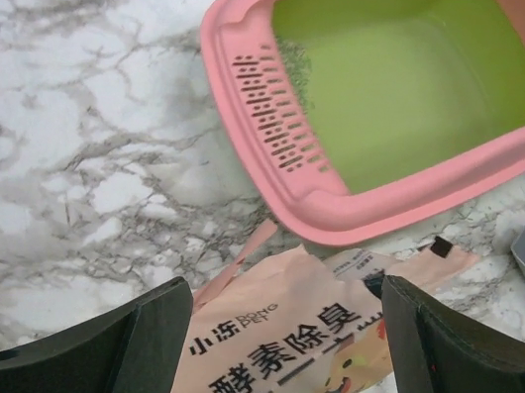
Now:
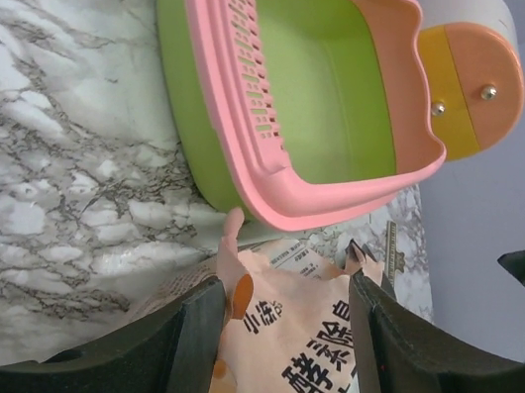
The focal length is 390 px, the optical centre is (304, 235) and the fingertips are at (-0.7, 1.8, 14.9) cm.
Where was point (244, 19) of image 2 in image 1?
[257, 77]
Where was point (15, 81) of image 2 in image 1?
[144, 193]
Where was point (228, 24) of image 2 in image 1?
[239, 92]
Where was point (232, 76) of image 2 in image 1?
[250, 133]
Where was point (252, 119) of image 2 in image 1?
[274, 160]
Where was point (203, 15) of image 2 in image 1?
[220, 96]
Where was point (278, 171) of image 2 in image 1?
[306, 196]
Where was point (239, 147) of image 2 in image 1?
[270, 187]
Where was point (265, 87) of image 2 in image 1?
[296, 122]
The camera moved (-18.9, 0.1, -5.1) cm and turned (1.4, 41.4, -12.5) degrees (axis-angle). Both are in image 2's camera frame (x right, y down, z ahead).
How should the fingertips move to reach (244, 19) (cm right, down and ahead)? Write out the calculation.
Match in image 1: (257, 77)
Lens distortion: small
Corrected for the turn = (257, 77) rotated by (-1.4, -41.4, 12.5) degrees = (-63, -25)
Parallax in x = -63 - 244 = -307 px
Pixels from centre = -63 - 304 = -367 px
Depth = (focal length × move right - pixels from centre × move ahead) / parallax = (390 × (-18.9) - (-367) × (-5.1)) / (-307) = (-7371 - 1871.7) / (-307) = -9242.7 / (-307) = 30.1 cm
Right of the camera ≈ -4.7 cm
Down from the camera ≈ -16.9 cm
Offset = (right, down, depth) - fingertips = (-4.7, -16.9, 30.1) - (-0.7, 1.8, 14.9) = (-4.0, -18.7, 15.2) cm
Is that point where the fingertips would close? no
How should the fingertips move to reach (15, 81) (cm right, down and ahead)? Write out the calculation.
Match in image 1: (144, 193)
Lens distortion: small
Corrected for the turn = (144, 193) rotated by (-1.4, -41.4, 12.5) degrees = (-437, 43)
Parallax in x = -437 - 15 = -452 px
Pixels from centre = -437 - 304 = -741 px
Depth = (focal length × move right - pixels from centre × move ahead) / parallax = (390 × (-18.9) - (-741) × (-5.1)) / (-452) = (-7371 - 3779.1) / (-452) = -11150.1 / (-452) = 24.7 cm
Right of the camera ≈ -18.6 cm
Down from the camera ≈ -10.0 cm
Offset = (right, down, depth) - fingertips = (-18.6, -10.0, 24.7) - (-0.7, 1.8, 14.9) = (-17.9, -11.8, 9.8) cm
Is that point where the fingertips would close? no
